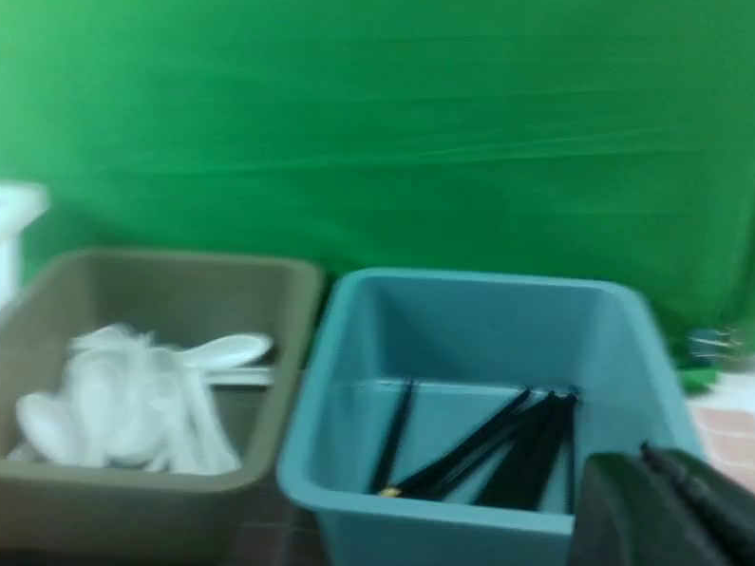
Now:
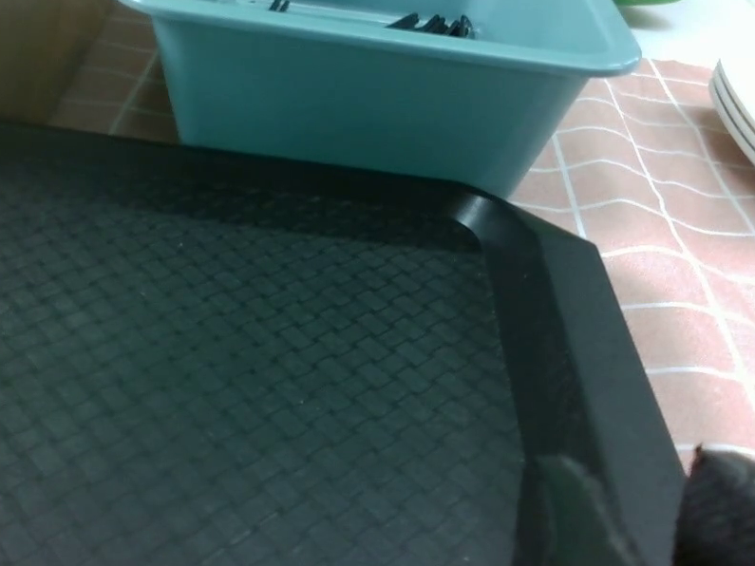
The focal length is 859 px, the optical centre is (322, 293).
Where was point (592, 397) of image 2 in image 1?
out of view
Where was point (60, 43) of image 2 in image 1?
[238, 509]
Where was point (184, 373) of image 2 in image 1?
out of view
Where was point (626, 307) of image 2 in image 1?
out of view
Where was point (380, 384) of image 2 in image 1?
out of view
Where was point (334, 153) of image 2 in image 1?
out of view
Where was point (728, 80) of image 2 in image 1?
out of view
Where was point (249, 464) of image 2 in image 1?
out of view
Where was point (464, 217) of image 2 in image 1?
out of view
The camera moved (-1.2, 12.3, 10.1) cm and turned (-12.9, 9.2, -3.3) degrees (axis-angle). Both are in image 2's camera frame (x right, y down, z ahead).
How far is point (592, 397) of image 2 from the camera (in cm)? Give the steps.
Same point in image 1: out of view, so can't triangulate
Depth by eye ≈ 29.5 cm
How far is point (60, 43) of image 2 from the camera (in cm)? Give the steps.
Same point in image 1: (238, 509)
Lens distortion: small
Without the rotation = (238, 509) rotated by (12.9, -9.2, 3.3) degrees = (93, 305)
Shift in y = 305 - 43 = 262 px
Pixels from centre = 305 - 293 = 12 px
Depth = (focal length * move down - pixels from centre * move ahead) / shift = (859 * 12.3 - 12 * 10.1) / 262 = (10565.7 - 121.2) / 262 = 10444.5 / 262 = 39.9 cm
